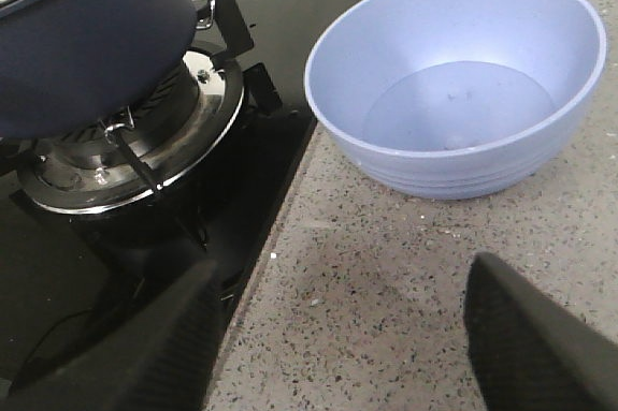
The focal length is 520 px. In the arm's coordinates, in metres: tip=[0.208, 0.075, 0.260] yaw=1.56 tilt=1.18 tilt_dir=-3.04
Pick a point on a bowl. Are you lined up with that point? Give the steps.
Bowl: pixel (457, 84)
Spot straight below the gripper: below the image
Gap right in the image ≈ 0.044 m
Gap up in the image ≈ 0.204 m
Image right, in the arm's axes = (cos(yaw), sin(yaw)) = (cos(1.56), sin(1.56)) = (0.011, 1.000)
Image up, in the arm's axes = (-sin(yaw), cos(yaw)) = (-1.000, 0.011)
Move = gap right × image right + gap up × image up = 0.044 × (0.011, 1.000) + 0.204 × (-1.000, 0.011) = (-0.204, 0.046) m
Target = tip + move = (0.208, 0.075) + (-0.204, 0.046) = (0.004, 0.121) m
Length of the move = √((-0.204)² + 0.046²) = 0.209 m
Lined up (within 0.02 m)? 0.209 ≥ 0.02, so no
